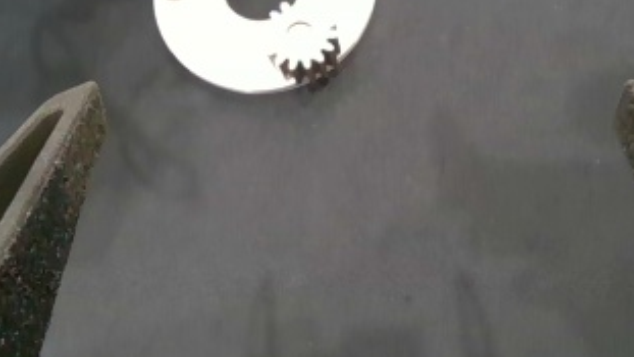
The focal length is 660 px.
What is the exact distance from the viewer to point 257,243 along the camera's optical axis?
37.1 cm

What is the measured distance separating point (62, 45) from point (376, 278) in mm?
242

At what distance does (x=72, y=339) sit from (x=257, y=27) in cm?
20.7

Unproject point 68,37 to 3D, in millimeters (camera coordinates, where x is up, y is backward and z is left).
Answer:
(89, -410, 158)

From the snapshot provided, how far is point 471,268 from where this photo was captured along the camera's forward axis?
0.356 m

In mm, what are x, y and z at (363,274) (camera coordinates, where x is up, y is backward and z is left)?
(-51, -362, -25)

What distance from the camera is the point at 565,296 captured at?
0.348 metres

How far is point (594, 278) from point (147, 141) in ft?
0.843

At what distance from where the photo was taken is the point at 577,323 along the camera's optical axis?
345mm

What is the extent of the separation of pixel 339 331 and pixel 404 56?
0.520 ft

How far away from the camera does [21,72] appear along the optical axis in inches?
16.11

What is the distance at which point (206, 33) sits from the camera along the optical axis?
39.1 centimetres

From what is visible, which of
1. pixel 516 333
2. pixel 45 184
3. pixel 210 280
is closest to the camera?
pixel 45 184

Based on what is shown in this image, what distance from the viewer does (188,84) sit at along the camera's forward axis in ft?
1.292

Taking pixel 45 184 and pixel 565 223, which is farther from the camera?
pixel 565 223

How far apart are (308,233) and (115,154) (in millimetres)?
126

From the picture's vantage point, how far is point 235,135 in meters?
0.384

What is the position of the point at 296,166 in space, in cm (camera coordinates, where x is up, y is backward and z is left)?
(0.8, -37.7, 1.2)

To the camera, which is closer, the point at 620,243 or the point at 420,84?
the point at 620,243

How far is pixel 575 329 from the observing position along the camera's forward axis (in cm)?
34.5

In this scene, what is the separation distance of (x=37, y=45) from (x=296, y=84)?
172 millimetres

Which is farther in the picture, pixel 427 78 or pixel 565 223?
pixel 427 78

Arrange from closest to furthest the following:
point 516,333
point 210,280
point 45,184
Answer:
1. point 45,184
2. point 516,333
3. point 210,280
